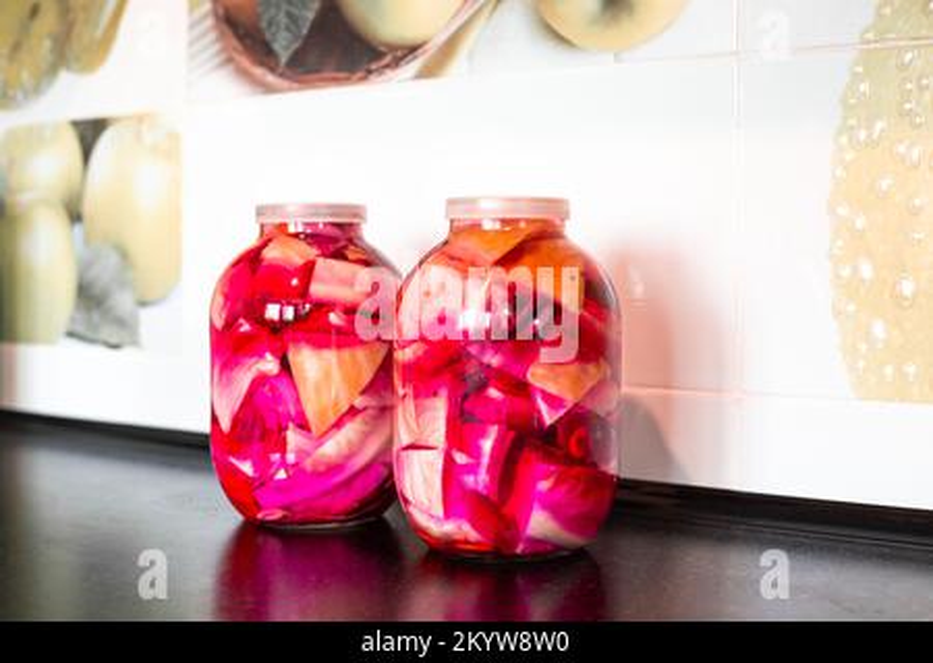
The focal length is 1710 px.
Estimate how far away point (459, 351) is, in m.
1.143
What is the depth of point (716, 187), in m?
1.298
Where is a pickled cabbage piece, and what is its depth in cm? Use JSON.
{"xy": [334, 465], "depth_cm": 123.5}
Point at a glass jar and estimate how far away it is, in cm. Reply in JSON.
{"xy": [506, 386], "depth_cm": 113.5}
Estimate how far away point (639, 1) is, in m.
1.327
